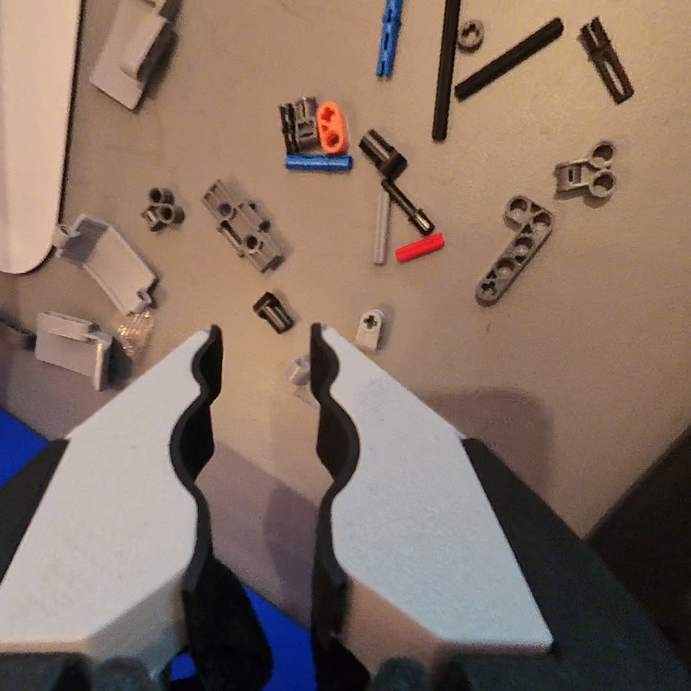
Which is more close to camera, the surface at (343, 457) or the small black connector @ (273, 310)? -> The surface at (343, 457).
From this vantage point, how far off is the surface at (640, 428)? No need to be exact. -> 18 cm.
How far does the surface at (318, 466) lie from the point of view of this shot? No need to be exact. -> 21 cm.
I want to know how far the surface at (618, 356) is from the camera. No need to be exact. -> 18 cm.
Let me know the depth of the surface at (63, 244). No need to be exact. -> 21 cm.
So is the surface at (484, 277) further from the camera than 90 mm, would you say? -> Yes.
